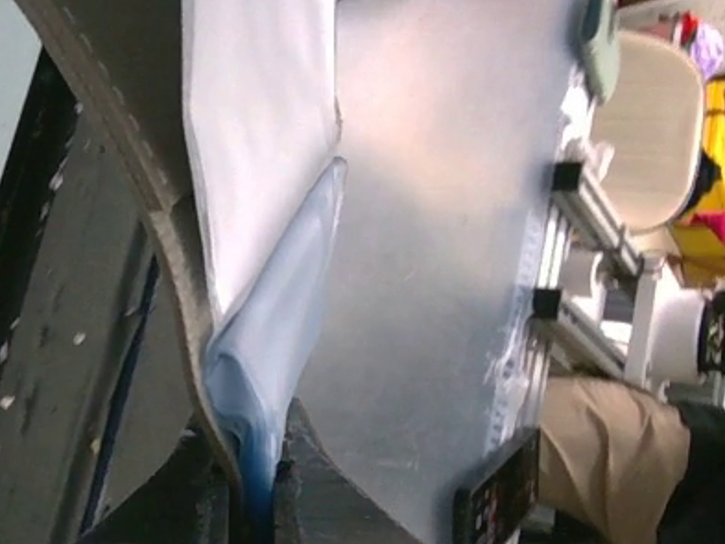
the spot at pixel [264, 519] z distance from camera:
0.10 metres
the spot at pixel [713, 163]-the spot at pixel [157, 185] closer to camera:
the spot at pixel [157, 185]
measured depth of the spot at pixel [617, 141]:
1.36 metres
camera range gap the spot at pixel [674, 34] over the spot at pixel [652, 61]:
1.99 metres
depth to the spot at pixel [480, 476]:
0.63 metres
the spot at pixel [157, 185] distance from the spot at pixel [480, 476]:
0.58 metres
the spot at pixel [713, 163]–the spot at pixel [264, 519] distance:
3.98 metres
